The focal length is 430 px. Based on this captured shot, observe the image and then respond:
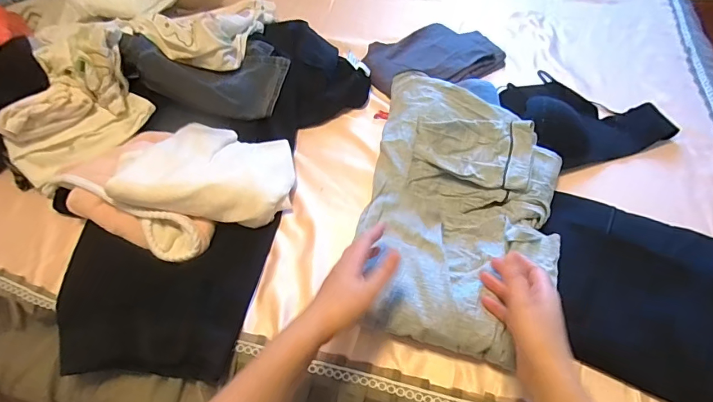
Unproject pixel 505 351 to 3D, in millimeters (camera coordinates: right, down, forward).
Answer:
(171, 172, 494)

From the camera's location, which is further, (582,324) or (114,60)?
(114,60)

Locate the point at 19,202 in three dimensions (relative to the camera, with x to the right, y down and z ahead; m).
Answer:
(-0.577, 0.002, 0.739)

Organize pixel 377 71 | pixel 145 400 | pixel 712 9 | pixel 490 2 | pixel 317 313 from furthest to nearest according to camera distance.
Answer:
pixel 712 9, pixel 490 2, pixel 377 71, pixel 145 400, pixel 317 313

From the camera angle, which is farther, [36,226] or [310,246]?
[36,226]

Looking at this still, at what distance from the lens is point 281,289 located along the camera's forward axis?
0.608 metres

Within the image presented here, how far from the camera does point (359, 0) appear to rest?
44.44 inches

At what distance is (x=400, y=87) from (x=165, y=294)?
20.02 inches

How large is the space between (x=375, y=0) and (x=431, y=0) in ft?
0.468

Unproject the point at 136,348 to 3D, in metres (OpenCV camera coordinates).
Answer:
(-0.301, 0.202, 0.590)

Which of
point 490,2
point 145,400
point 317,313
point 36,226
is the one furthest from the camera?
point 490,2

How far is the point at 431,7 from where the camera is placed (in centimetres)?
107.7

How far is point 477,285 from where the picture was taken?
0.542 m

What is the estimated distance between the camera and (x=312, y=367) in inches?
21.65

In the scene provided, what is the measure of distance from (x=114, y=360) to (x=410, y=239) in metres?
0.436

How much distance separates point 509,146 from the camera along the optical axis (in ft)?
2.126

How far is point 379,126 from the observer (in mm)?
805

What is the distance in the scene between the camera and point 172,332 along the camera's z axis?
598 mm

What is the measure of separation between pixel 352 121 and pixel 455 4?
493 mm

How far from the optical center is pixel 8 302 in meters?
0.675

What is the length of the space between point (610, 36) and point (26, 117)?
1.157 metres

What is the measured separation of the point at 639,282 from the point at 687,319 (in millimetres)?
60
